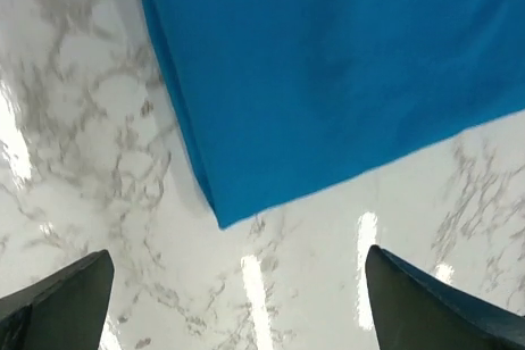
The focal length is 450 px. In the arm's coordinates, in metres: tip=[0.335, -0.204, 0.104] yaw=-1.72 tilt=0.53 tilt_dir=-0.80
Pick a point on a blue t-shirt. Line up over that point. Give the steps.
Blue t-shirt: at (349, 56)
Spot straight below the gripper: (176, 163)
Gap right in the image ≈ 0.084 m
Gap up in the image ≈ 0.051 m
Image right, in the arm's axes = (cos(yaw), sin(yaw)) = (cos(-1.72), sin(-1.72)) = (-0.149, -0.989)
Image up, in the arm's axes = (-sin(yaw), cos(yaw)) = (0.989, -0.149)
Move = gap right × image right + gap up × image up = 0.084 × (-0.149, -0.989) + 0.051 × (0.989, -0.149) = (0.038, -0.091) m
New position = tip + move = (0.335, -0.204) + (0.038, -0.091) = (0.373, -0.295) m
Length of the move = √(0.038² + (-0.091)²) = 0.099 m
Lined up before moving (within 0.02 m)? 0.099 ≥ 0.02, so no
